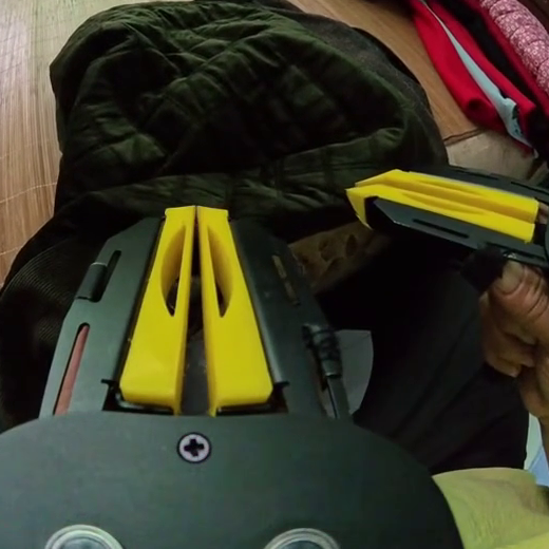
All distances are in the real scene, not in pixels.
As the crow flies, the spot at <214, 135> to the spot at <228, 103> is 4 cm.
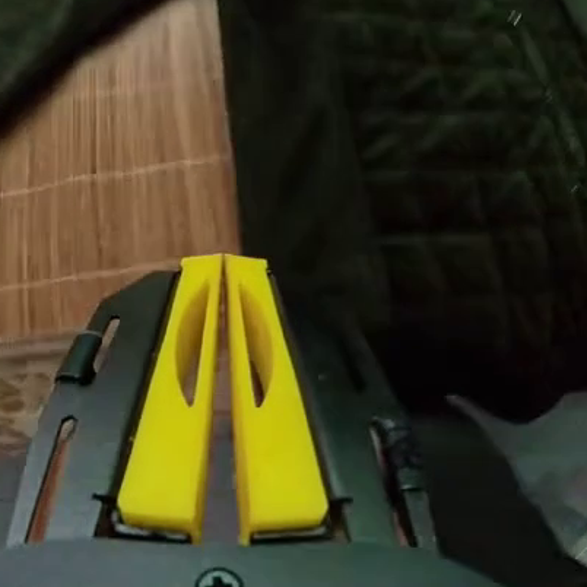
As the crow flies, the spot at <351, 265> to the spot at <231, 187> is 9 cm.
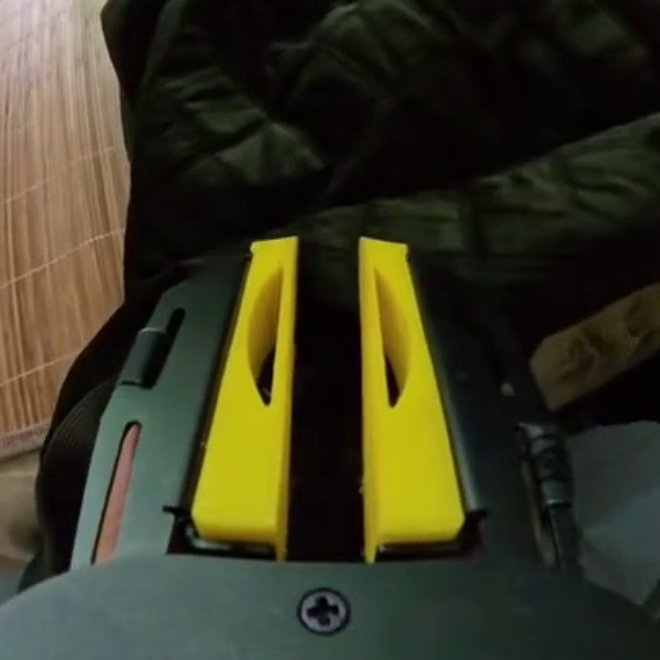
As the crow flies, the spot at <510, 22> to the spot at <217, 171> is 16 cm.
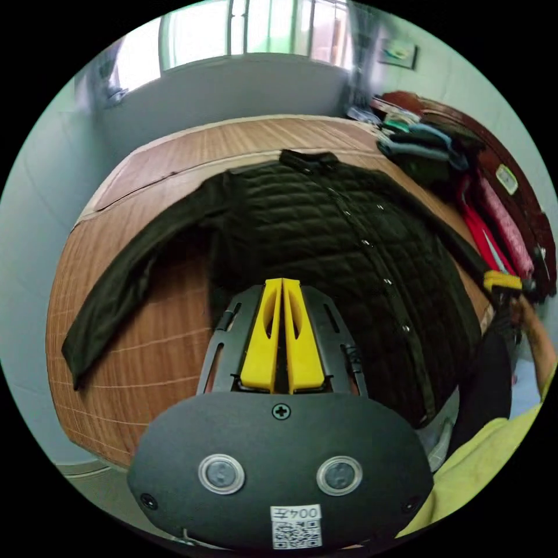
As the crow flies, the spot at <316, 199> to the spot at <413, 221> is 27 cm.
